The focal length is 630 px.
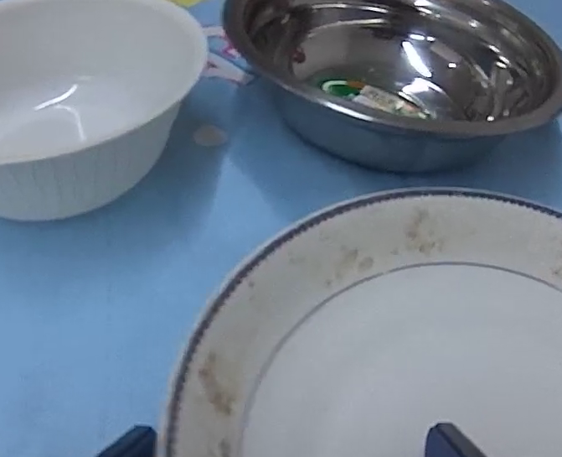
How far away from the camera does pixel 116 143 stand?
0.177m

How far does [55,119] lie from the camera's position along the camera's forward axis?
0.808 ft

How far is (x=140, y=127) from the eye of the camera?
177 mm

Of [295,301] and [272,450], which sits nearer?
[272,450]

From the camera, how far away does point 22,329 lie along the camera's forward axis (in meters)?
0.178

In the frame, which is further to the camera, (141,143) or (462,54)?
(462,54)

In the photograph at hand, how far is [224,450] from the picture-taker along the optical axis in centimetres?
14.2

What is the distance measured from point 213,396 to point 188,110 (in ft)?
0.474

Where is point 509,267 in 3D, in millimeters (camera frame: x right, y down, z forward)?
(74, 12, 193)

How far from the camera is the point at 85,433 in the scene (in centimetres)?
15.7

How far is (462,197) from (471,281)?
0.027 metres

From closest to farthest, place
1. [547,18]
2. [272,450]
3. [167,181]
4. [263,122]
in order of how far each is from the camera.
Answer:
1. [272,450]
2. [167,181]
3. [263,122]
4. [547,18]

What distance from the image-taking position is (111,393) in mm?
167

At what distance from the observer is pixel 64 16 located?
0.776 feet

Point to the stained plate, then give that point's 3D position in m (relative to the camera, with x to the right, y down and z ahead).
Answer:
(466,367), at (0.055, 0.041, 0.176)

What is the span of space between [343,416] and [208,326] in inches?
1.81

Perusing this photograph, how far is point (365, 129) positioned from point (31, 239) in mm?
120

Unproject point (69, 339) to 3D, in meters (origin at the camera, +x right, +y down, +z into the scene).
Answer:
(-0.064, 0.032, 0.177)
